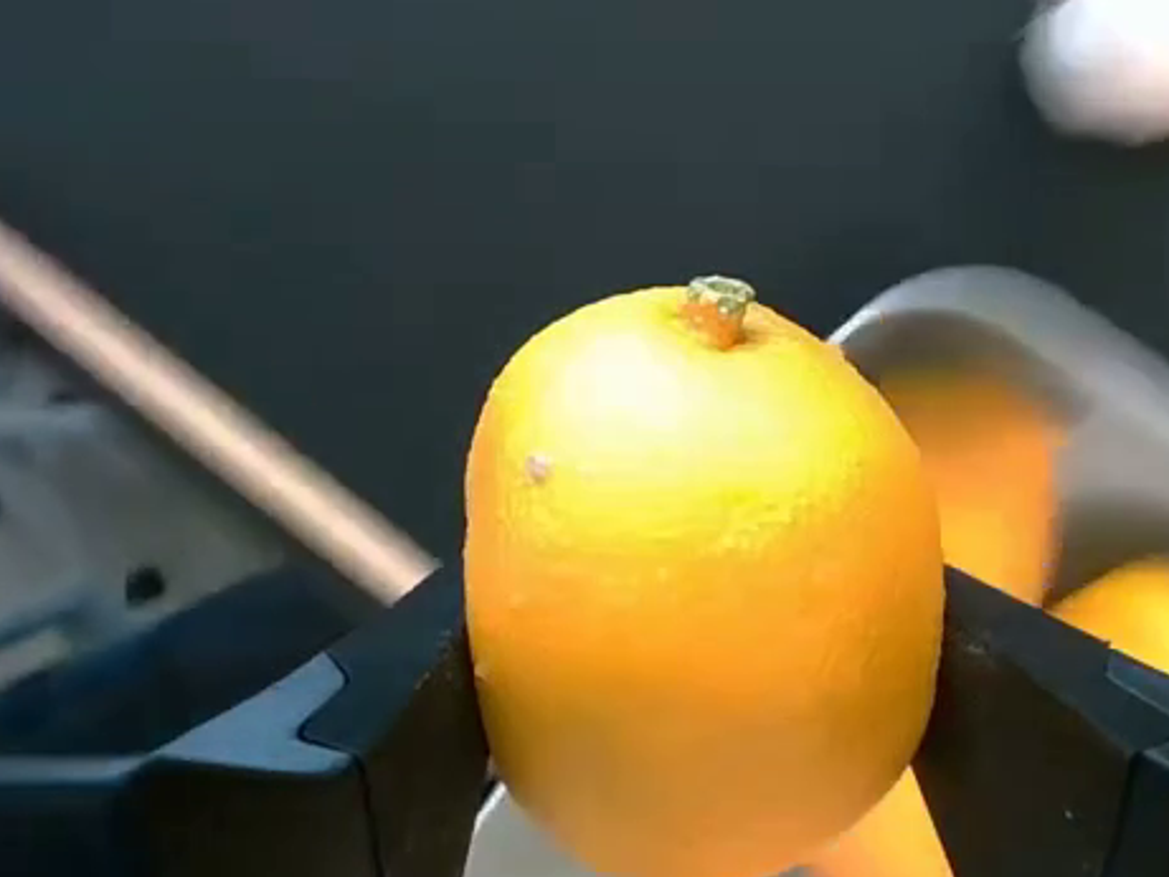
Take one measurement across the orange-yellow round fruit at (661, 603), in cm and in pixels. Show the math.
Physical size ≈ 4.7 cm
Endpoints: (468, 614), (944, 588)
Apparent size = √((944 - 468)² + (614 - 588)²) = 477 px
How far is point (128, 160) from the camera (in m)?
0.291
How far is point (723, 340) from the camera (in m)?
0.080
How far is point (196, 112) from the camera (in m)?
0.276
